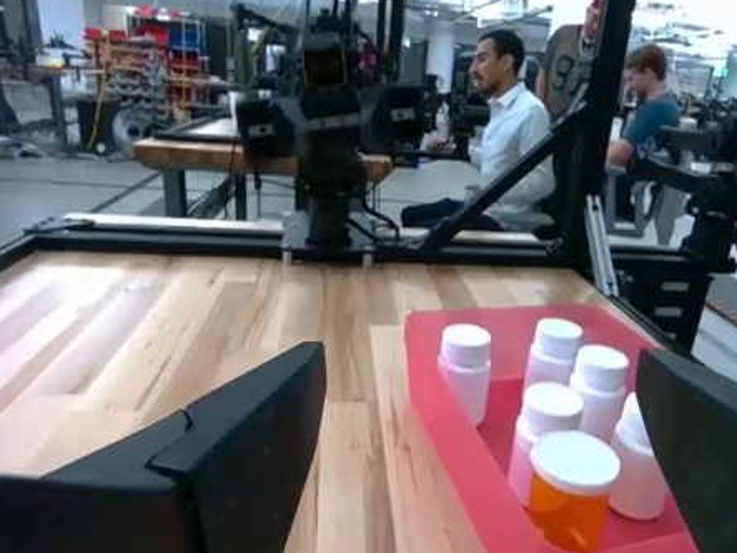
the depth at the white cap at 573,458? Approximately 11.4 inches
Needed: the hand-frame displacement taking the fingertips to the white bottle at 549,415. 2.1 inches right, 5.1 inches down, 7.1 inches forward
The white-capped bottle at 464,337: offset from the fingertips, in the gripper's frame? 0.2 inches right, 4.8 inches down, 10.6 inches forward
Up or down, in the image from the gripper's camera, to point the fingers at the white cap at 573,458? Down
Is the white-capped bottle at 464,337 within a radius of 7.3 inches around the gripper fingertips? No
